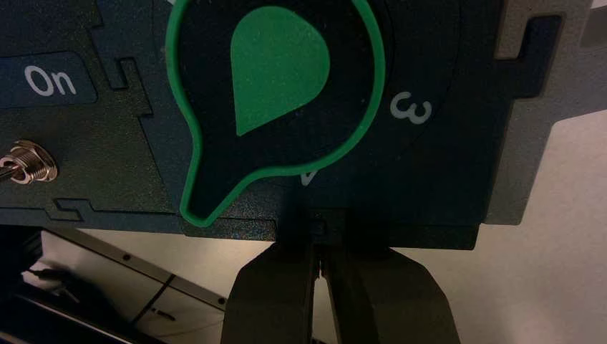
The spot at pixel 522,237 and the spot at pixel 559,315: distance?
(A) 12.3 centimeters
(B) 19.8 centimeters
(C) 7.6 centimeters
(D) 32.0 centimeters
(C) 7.6 centimeters
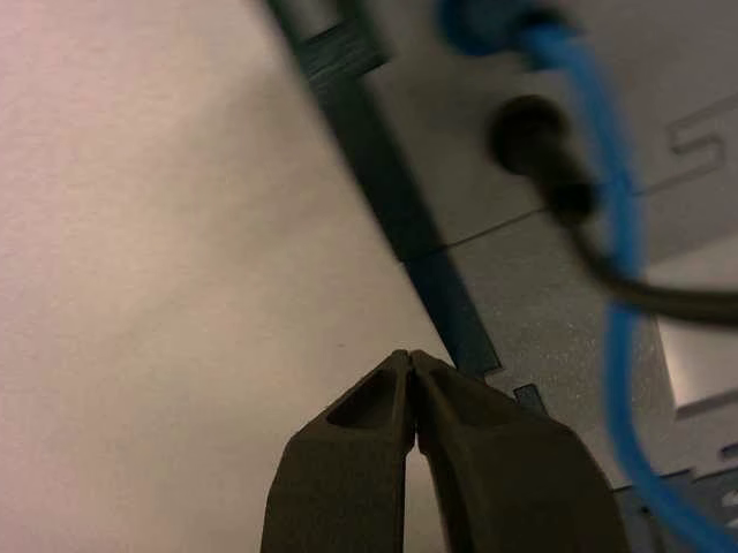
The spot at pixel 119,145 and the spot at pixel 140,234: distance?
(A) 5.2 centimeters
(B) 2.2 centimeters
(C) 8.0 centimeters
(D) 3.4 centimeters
(D) 3.4 centimeters
